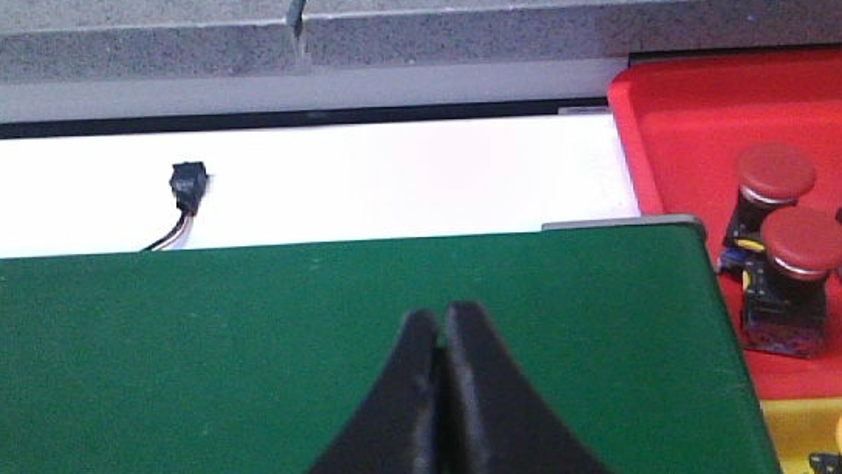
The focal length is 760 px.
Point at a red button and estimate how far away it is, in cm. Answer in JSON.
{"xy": [776, 172], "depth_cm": 38.1}
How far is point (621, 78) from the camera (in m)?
0.521
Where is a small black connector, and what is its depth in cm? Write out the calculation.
Pixel: (188, 183)
Edges: (181, 210), (193, 163)
Span in pixels = sqrt((193 - 181)^2 + (210 - 163)^2) = 49 px
Physical span: about 3.3 cm
Distance from the camera = focal length * physical span / span in pixels = 760 * 3.3 / 49 = 51.2 cm
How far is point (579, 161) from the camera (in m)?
0.511
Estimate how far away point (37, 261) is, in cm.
38.5
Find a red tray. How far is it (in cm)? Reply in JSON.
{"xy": [835, 103], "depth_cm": 52.4}
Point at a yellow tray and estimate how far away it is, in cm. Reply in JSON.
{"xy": [800, 423], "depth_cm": 34.1}
